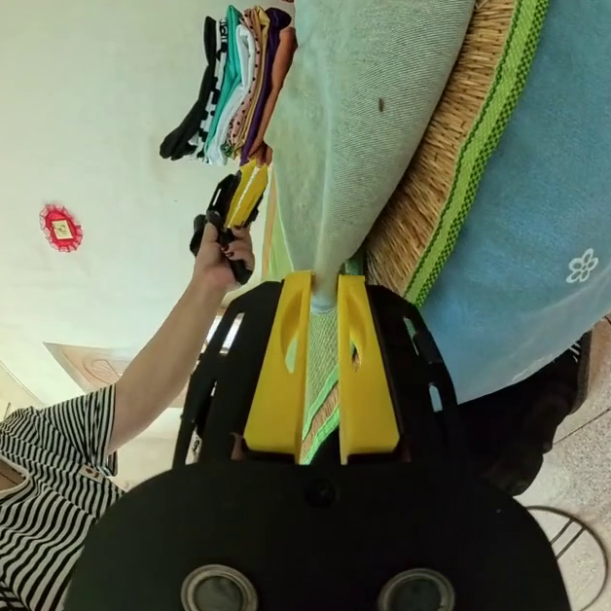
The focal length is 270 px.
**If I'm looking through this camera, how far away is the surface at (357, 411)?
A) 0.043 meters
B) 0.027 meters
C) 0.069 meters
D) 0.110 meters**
C

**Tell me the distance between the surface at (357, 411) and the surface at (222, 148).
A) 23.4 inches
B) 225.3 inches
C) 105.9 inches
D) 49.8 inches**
A

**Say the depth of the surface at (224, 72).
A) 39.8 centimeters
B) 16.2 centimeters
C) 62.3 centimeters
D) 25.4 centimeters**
A

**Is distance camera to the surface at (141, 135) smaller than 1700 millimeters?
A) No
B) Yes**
B

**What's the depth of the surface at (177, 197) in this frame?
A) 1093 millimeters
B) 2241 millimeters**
A

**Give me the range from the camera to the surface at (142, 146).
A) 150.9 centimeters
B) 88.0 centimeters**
B

